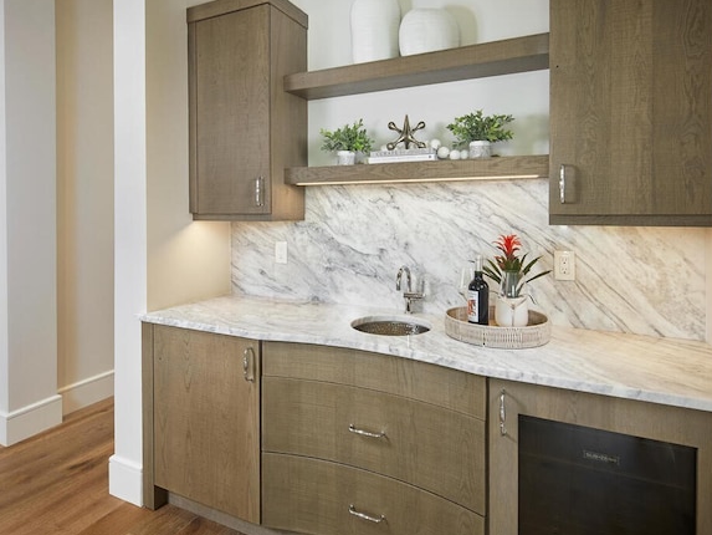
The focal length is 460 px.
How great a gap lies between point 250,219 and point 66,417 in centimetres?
215

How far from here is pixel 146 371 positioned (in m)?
2.18

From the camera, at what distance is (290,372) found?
1837 mm

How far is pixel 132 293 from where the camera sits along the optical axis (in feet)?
7.25

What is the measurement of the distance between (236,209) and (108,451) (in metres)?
1.70

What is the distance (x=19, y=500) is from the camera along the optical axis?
7.33 feet

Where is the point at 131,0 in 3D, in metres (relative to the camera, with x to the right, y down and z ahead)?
(-1.05, -1.24, 2.13)

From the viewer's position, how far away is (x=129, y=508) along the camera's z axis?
2200 millimetres

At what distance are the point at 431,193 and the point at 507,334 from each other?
2.73 feet

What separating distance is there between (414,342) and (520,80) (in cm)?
121

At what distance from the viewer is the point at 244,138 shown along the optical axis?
2.22m

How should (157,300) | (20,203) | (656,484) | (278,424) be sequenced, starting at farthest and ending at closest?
(20,203) → (157,300) → (278,424) → (656,484)

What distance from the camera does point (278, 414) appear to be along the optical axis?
1865 millimetres

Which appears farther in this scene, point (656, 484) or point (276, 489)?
point (276, 489)

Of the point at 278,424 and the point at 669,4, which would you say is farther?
the point at 278,424

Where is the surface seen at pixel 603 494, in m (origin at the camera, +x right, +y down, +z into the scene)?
(0.72, 0.66, 1.36)

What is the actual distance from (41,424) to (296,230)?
2.12 meters

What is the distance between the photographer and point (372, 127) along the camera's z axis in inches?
90.5

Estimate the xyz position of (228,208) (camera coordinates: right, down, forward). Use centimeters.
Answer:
(-64, -29, 229)

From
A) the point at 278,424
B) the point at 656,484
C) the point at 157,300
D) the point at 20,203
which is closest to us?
the point at 656,484

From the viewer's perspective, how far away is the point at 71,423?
3083 millimetres

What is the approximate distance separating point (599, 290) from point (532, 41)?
1003mm
